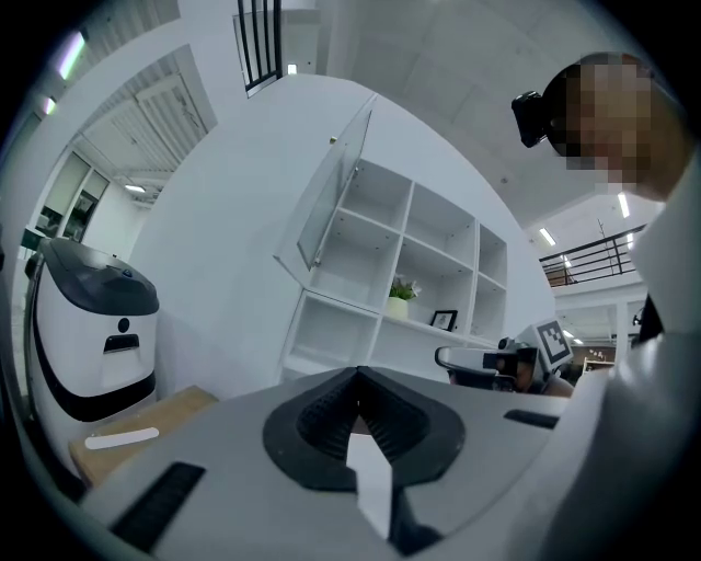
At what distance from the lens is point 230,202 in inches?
29.74

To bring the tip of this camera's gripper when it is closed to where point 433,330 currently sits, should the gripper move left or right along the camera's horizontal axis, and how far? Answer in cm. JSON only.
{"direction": "right", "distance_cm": 31.2}

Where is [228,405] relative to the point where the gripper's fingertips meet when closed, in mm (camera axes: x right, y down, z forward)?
(-63, 1, -58)

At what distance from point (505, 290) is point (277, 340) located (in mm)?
1195

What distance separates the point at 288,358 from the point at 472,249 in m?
0.946

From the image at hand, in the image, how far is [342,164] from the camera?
39.1 centimetres

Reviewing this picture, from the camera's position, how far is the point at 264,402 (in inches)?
2.37

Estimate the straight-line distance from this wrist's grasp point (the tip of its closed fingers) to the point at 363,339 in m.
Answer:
0.557

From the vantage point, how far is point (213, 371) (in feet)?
2.001

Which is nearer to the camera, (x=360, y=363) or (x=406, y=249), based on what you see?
(x=360, y=363)

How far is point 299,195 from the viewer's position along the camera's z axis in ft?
2.706

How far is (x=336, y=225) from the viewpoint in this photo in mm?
702

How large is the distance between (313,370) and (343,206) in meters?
0.788

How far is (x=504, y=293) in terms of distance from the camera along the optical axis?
0.716 m

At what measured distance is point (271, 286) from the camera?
0.733 metres

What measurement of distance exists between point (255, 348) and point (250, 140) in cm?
134.4

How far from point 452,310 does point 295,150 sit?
4.308ft

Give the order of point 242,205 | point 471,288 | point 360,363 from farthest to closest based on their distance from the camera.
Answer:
point 242,205
point 471,288
point 360,363

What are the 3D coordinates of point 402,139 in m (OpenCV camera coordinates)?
(0.399, -1.159, 1.071)

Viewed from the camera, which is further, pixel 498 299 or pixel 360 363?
pixel 498 299

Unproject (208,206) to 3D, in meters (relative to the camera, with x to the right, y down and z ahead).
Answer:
(-0.841, -0.440, 0.730)

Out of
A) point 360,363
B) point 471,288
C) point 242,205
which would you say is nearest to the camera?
point 360,363

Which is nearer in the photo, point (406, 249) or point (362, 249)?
point (406, 249)

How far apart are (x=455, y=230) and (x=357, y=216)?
666 millimetres

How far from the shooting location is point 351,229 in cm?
70.3

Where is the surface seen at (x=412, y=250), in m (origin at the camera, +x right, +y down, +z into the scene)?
(0.262, -0.141, 0.706)

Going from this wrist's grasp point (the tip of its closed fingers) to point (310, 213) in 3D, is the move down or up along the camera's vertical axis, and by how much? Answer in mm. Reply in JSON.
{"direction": "up", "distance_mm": 188}
